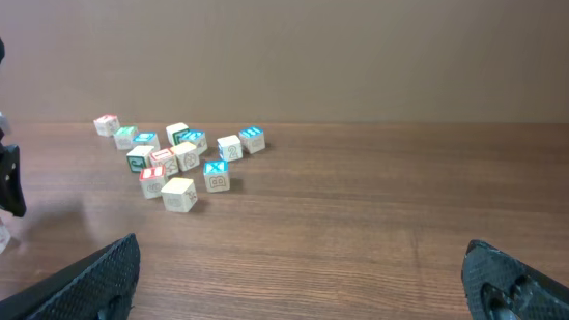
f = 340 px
Q1. Imagine wiping the image blank with a sideways stroke beginning at the left border. Does the red-lettered block at (163,157) vanish ahead of the centre point?
A1. yes

Q2. If only the right half of the picture were kept, would the cube at (178,191) be cropped out?
A2. yes

